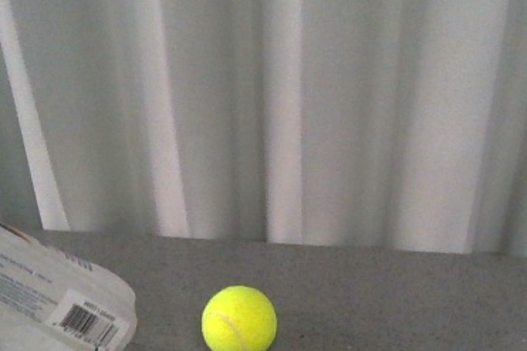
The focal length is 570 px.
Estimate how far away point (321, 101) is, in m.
0.614
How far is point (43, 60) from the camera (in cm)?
61.8
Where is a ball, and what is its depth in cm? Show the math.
Position in the image: (239, 314)
Opposite edges: (202, 324), (276, 324)
Apparent size = 276 - 202 = 74 px
True size: about 6.6 cm
Distance from the camera = focal length * true size / apparent size = 570 * 6.6 / 74 = 50.8 cm
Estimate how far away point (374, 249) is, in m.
0.703
